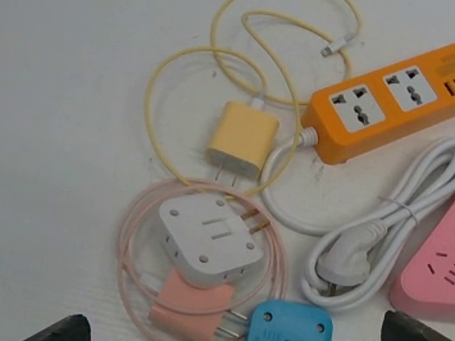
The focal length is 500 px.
For a robot that picked up the orange power strip, which way would it carry it to reach the white adapter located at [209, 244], left or right in the frame?
Answer: Left.
Moving the white adapter toward the orange power strip: up or down, as seen in the picture?
Answer: Up.
Would the fingertips overshoot the level of the white adapter were the gripper moved 50 millimetres forward along its axis? Reply YES or NO.
Answer: NO.
